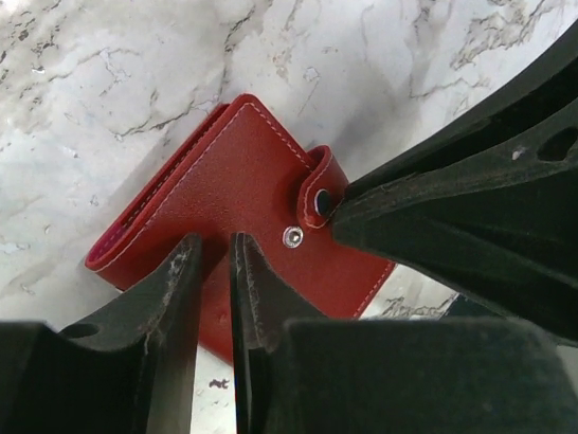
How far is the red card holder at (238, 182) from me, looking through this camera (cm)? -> Depth: 16.2 centimetres.
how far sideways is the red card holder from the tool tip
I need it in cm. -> Around 0.6 centimetres right.
